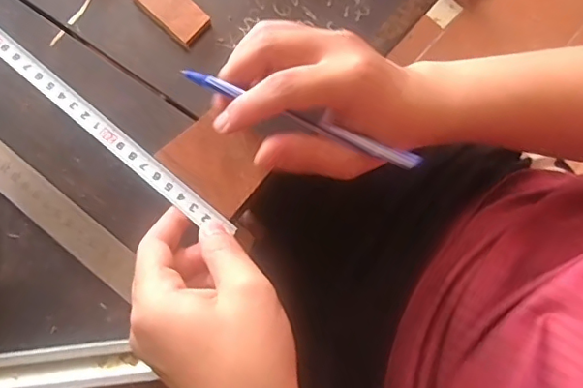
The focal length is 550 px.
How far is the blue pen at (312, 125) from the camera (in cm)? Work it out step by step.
Edge pixels: (182, 74), (419, 166)
Physical size parallel to the image plane ≈ 14.2 cm
Size in the image = sqrt((419 - 182)^2 + (166 - 74)^2) = 254 px
Distance = focal length * physical size / size in the image = 550 * 14.2 / 254 = 30.7 cm
